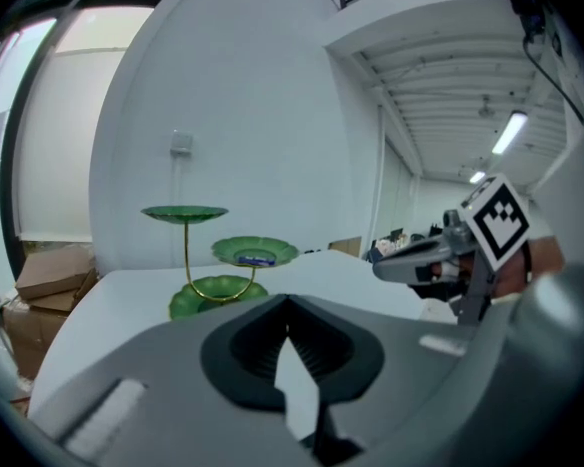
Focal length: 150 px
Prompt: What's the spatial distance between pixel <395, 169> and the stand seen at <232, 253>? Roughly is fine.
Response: 360 cm

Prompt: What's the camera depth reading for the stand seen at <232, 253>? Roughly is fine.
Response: 35 cm

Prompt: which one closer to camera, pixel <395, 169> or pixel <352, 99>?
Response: pixel <352, 99>

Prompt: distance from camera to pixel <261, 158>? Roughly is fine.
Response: 70 cm

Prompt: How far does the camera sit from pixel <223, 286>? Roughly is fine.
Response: 42 cm

